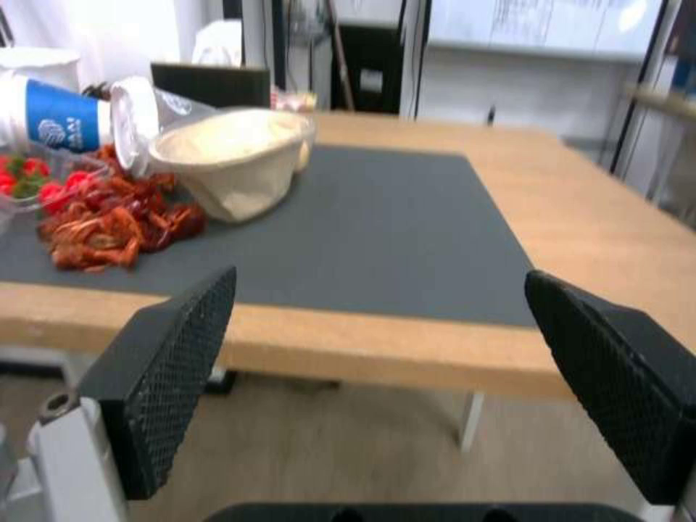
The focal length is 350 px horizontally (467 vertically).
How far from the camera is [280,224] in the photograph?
37.9cm

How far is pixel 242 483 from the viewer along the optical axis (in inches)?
38.03

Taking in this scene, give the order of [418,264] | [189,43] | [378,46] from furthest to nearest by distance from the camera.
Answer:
1. [378,46]
2. [189,43]
3. [418,264]

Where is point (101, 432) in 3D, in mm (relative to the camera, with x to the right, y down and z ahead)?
(-47, 24, 65)

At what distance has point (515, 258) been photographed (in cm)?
33.5

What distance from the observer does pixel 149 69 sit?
0.774 metres

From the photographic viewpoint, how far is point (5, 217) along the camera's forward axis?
324 mm

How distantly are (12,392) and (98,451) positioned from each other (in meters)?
1.531

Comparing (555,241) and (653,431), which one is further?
(555,241)

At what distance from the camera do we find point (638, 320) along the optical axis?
0.286ft

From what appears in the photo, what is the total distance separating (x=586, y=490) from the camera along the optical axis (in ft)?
3.263

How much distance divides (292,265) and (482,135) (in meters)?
0.523

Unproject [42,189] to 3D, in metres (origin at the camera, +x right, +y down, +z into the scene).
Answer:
(-0.314, -0.056, 0.354)

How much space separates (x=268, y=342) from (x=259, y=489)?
0.851 m

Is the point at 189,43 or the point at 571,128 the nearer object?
the point at 189,43

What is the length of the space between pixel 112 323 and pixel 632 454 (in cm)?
29.3

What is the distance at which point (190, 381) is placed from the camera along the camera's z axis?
0.294ft

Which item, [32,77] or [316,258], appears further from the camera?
[32,77]

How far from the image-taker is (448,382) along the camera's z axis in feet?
0.777

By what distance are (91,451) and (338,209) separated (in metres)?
0.361

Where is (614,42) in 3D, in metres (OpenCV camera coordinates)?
(1.772, -1.124, 2.379)

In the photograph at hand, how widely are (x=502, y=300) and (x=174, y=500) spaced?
3.181 feet

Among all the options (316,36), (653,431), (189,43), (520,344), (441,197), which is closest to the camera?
(653,431)
